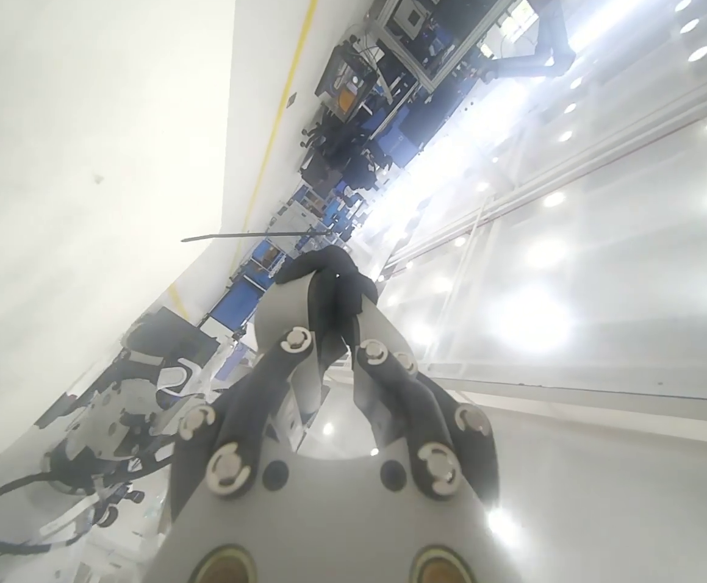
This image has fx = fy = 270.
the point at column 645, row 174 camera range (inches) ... 265.7
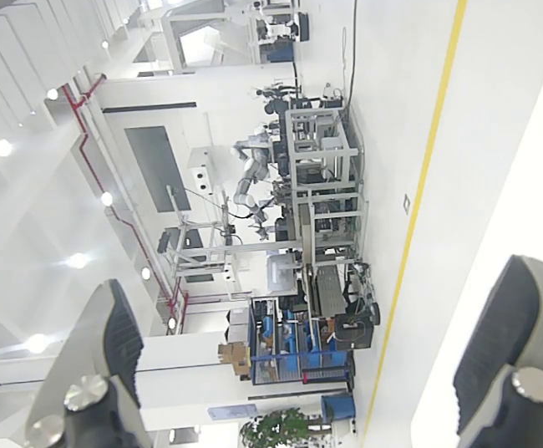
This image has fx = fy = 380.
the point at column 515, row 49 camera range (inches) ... 54.1
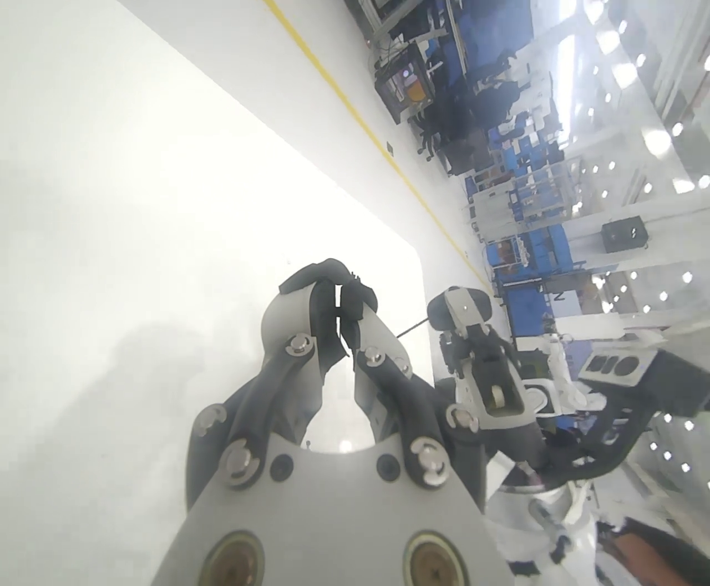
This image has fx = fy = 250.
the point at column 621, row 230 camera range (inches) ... 198.3
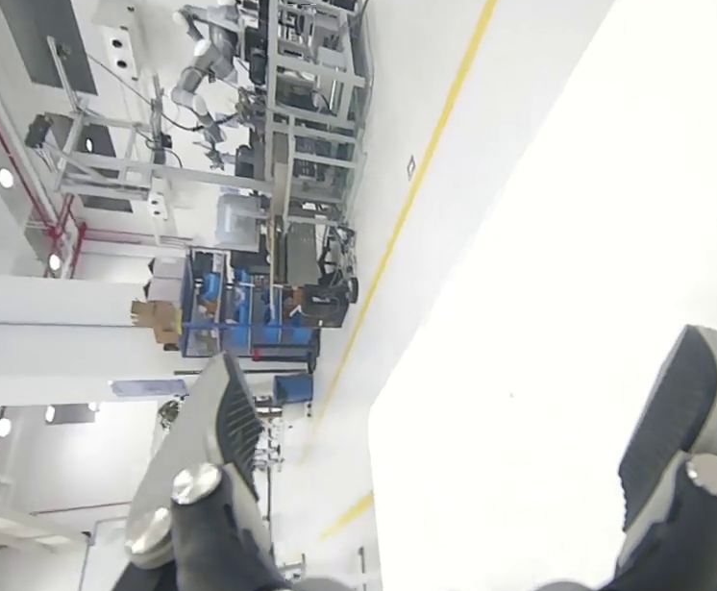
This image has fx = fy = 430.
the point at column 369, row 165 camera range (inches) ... 143.3
